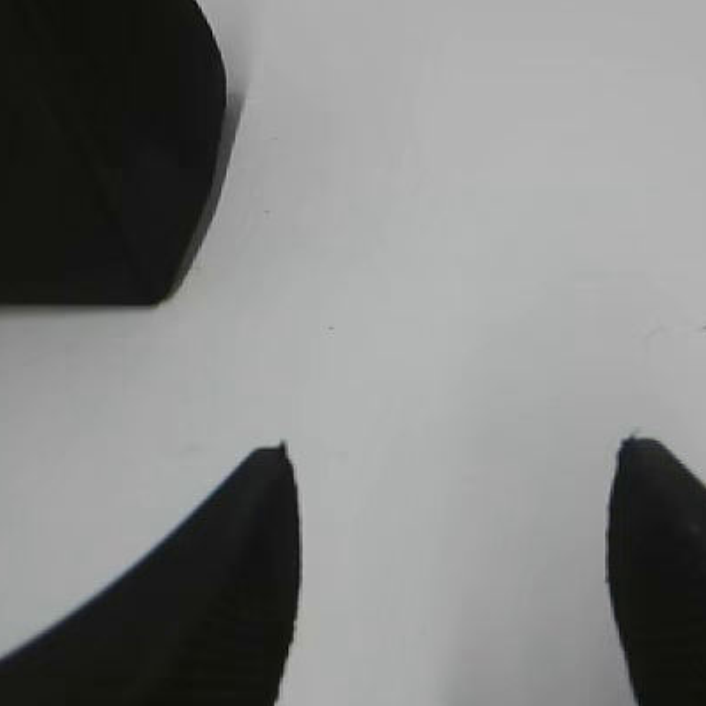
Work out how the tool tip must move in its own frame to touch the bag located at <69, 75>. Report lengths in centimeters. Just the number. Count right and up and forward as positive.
-14.5, +2.4, +25.5
